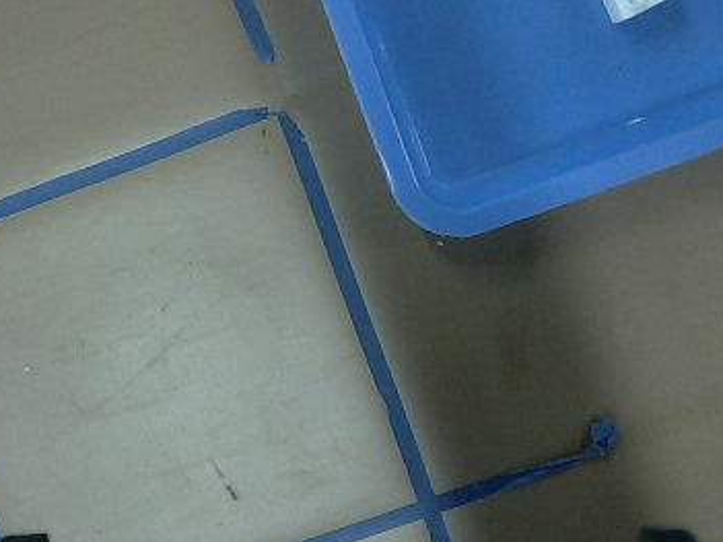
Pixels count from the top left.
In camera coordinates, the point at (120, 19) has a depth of 50.0 cm.
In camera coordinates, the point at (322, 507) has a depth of 54.9 cm.
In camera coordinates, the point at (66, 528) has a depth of 54.2 cm.
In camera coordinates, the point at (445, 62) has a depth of 51.2 cm.
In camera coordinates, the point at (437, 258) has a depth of 53.1 cm.
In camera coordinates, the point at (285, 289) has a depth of 52.8 cm.
